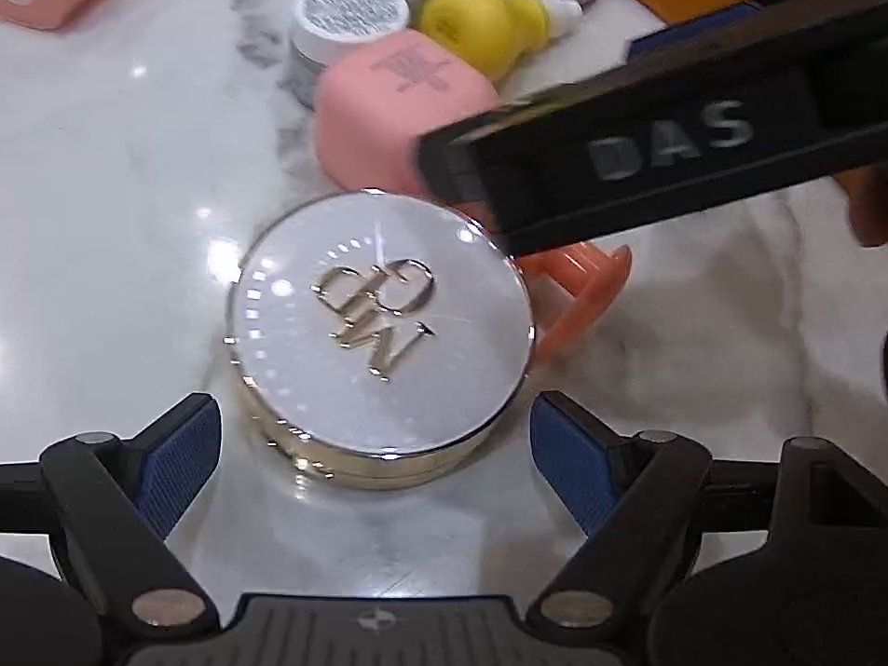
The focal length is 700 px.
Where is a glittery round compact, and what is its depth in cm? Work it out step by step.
Location: (379, 322)
Edge pixels: (231, 291), (518, 387)
Size in pixels = sqrt((518 - 231)^2 + (387 - 291)^2) = 303 px
Real size ≈ 7.1 cm
Distance from the camera = focal length * real size / size in pixels = 700 * 7.1 / 303 = 16.4 cm
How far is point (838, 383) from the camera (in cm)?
19.1
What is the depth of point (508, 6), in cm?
23.7
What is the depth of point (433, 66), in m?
0.198
